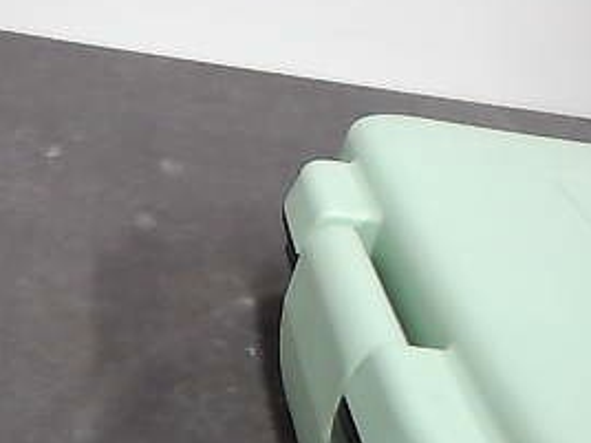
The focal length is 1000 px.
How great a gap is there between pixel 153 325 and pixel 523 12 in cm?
45.8

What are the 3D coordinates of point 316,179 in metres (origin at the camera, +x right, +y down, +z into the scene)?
(0.007, -0.015, 0.368)

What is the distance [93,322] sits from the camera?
38.9 centimetres

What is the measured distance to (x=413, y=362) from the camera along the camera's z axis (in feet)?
0.86

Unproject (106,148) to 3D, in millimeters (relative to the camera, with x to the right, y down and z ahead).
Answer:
(-104, -40, 549)

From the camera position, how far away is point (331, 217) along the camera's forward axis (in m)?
0.34

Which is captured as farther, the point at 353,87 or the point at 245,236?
the point at 353,87

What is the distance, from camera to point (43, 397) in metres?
0.34

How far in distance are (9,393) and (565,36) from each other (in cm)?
55.5

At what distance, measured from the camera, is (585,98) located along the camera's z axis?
79.2 cm

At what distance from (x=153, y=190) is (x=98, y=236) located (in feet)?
0.21

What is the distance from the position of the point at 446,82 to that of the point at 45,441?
0.52 m

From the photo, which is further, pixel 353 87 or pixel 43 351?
pixel 353 87

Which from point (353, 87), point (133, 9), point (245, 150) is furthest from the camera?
point (353, 87)

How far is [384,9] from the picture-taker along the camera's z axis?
732mm

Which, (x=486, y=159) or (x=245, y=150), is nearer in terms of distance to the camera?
(x=486, y=159)

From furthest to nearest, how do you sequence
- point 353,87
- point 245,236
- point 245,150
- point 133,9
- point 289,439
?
1. point 353,87
2. point 133,9
3. point 245,150
4. point 245,236
5. point 289,439

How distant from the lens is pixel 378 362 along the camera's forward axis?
0.27 meters

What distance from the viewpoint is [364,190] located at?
360 millimetres

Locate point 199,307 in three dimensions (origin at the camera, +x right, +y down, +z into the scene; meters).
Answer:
(-0.040, 0.036, 0.419)

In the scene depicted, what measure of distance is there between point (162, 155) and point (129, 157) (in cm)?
2.1

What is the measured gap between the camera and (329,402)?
0.29m

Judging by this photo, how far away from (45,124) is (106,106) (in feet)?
0.18
